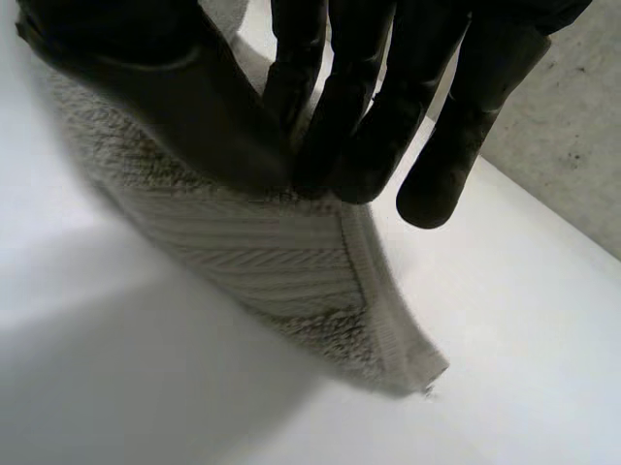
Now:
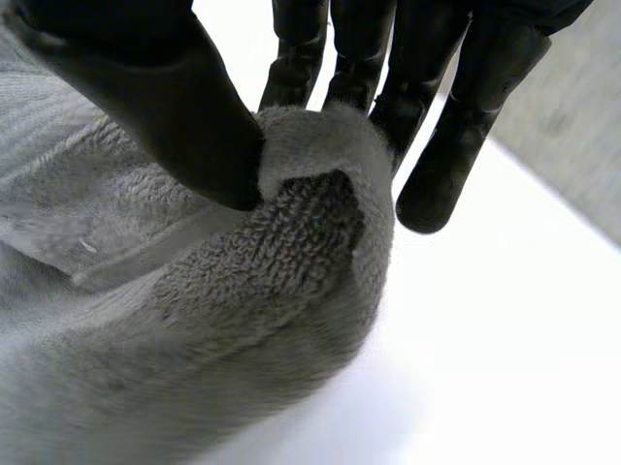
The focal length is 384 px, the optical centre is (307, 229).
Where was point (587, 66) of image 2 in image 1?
[601, 108]
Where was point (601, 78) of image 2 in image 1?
[614, 120]
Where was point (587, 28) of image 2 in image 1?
[599, 75]
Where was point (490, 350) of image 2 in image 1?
[583, 385]
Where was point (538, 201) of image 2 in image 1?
[564, 235]
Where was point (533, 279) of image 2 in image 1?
[589, 309]
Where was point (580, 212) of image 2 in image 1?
[599, 246]
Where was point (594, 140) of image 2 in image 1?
[610, 177]
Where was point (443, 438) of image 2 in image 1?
out of view
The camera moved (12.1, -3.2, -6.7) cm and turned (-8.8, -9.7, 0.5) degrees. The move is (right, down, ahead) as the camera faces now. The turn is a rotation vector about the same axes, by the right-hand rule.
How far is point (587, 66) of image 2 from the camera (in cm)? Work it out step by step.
Same point in image 1: (601, 108)
Lens distortion: small
With the camera's turn undone = (601, 108) rotated by (8.8, 9.7, -0.5) degrees = (748, 7)
Shift in x = 748 − 587 = 161 px
Pixels from centre = 748 − 307 = 441 px
Depth = (focal length × move right − pixels from centre × move ahead) / shift = (384 × 12.1 − 441 × (-6.7)) / 161 = (4646.4 − (-2954.7)) / 161 = 7601.1 / 161 = 47.2 cm
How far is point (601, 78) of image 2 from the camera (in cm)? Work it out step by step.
Same point in image 1: (614, 120)
Lens distortion: small
With the camera's turn undone = (614, 120) rotated by (8.8, 9.7, -0.5) degrees = (765, 22)
Shift in x = 765 − 601 = 164 px
Pixels from centre = 765 − 307 = 458 px
Depth = (focal length × move right − pixels from centre × move ahead) / shift = (384 × 12.1 − 458 × (-6.7)) / 164 = (4646.4 − (-3068.6)) / 164 = 7715 / 164 = 47.0 cm
